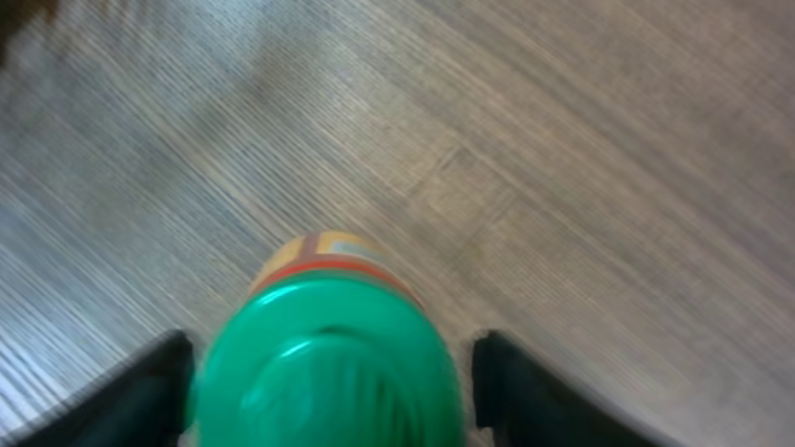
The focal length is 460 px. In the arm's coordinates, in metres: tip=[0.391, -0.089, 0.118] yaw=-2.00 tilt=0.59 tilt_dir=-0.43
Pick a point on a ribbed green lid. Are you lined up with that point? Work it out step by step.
Ribbed green lid: pixel (328, 373)
Spot straight below the gripper: (336, 355)
Error right in the image ≈ -0.001 m
Error up in the image ≈ 0.003 m
Image right, in the arm's axes = (cos(yaw), sin(yaw)) = (cos(-2.00), sin(-2.00)) = (-0.416, -0.909)
Image up, in the arm's axes = (-sin(yaw), cos(yaw)) = (0.909, -0.416)
Move = error right * image right + error up * image up = -0.001 * (-0.416, -0.909) + 0.003 * (0.909, -0.416) = (0.003, 0.000) m
Goal = tip + move = (0.391, -0.089) + (0.003, 0.000) = (0.394, -0.089) m
Length of the move = sqrt(0.003^2 + 0.000^2) = 0.003 m
Lined up (within 0.02 m)? 0.003 < 0.02, so yes
